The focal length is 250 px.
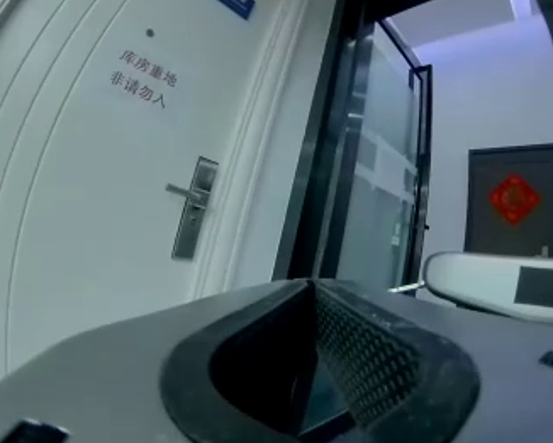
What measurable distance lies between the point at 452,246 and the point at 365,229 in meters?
2.627

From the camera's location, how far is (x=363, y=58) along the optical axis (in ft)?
3.279

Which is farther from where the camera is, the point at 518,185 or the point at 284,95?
the point at 518,185

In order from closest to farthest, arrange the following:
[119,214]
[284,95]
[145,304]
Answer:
[119,214] < [145,304] < [284,95]

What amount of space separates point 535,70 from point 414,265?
12.301 feet

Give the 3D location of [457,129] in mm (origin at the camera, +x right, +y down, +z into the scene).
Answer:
(2569, -1198, 2938)

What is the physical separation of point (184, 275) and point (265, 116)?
619 millimetres

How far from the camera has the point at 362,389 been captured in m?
0.086

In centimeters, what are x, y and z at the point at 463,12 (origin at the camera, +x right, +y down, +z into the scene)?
(299.2, -318.2, 253.0)

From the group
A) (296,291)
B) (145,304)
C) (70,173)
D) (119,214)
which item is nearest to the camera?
(296,291)

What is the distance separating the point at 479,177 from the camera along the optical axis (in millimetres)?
2755

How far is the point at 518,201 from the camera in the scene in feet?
7.877

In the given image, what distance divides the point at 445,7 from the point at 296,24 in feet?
13.385

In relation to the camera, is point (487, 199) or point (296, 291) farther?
point (487, 199)

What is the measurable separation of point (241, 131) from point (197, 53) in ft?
1.043

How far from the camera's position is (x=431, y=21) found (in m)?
2.870

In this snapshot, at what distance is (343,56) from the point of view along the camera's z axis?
1.101 metres

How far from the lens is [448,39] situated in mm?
2979

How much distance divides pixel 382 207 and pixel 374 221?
102 millimetres

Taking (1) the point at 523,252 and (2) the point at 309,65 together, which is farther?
(1) the point at 523,252

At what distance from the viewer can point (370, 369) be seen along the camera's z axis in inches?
3.20

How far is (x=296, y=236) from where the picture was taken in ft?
3.169

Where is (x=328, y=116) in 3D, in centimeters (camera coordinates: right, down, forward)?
(22.8, -46.4, 105.0)
